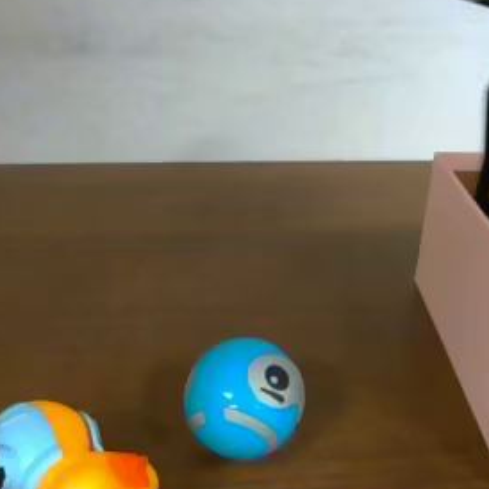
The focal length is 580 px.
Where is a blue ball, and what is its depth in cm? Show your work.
Pixel: (243, 386)
Opposite edges: (216, 453), (270, 344)
Size in pixels = √((270 − 216)² + (453 − 344)²) = 122 px
Actual size ≈ 5.5 cm
Depth = focal length × actual size / size in pixels = 580 × 5.5 / 122 = 26.1 cm
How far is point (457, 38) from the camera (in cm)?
56.7
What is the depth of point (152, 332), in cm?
37.7
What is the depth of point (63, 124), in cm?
59.0
